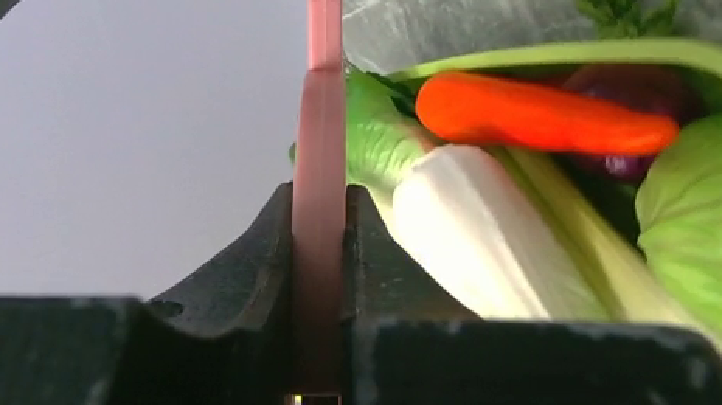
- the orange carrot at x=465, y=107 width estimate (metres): 0.031
